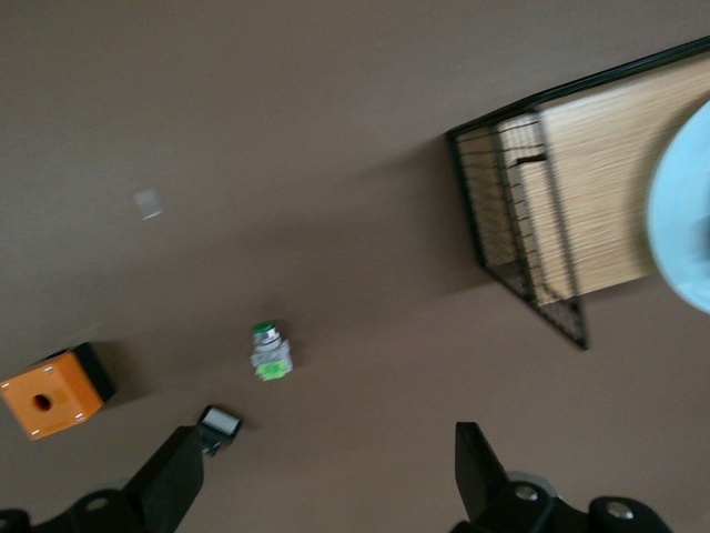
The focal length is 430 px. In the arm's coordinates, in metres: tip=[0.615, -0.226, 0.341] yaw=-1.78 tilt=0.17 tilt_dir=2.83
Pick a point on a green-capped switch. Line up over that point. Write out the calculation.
Green-capped switch: at (269, 351)
Spot straight below the gripper: (354, 248)
Error right in the image ≈ -0.102 m
Error up in the image ≈ -0.117 m
Image right, in the arm's axes = (cos(yaw), sin(yaw)) = (cos(-1.78), sin(-1.78)) = (-0.208, -0.978)
Image up, in the arm's axes = (-sin(yaw), cos(yaw)) = (0.978, -0.208)
Move = error right * image right + error up * image up = -0.102 * (-0.208, -0.978) + (-0.117) * (0.978, -0.208) = (-0.093, 0.124) m
New position = tip + move = (0.615, -0.226) + (-0.093, 0.124) = (0.522, -0.102) m
Distance to move = sqrt((-0.093)^2 + 0.124^2) = 0.155 m
Already lined up (within 0.02 m)? 0.155 >= 0.02, so no
